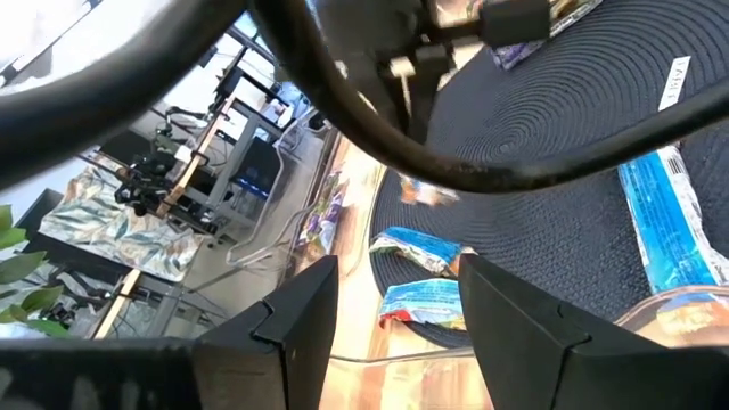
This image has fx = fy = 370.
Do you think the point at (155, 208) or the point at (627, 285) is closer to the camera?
The point at (627, 285).
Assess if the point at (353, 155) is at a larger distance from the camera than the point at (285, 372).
Yes.
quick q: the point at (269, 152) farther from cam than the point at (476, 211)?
Yes.
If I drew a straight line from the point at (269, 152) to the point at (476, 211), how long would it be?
342.7cm.
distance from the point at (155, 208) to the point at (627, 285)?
363.1cm.
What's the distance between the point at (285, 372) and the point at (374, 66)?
22.3cm.
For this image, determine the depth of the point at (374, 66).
24.5cm.
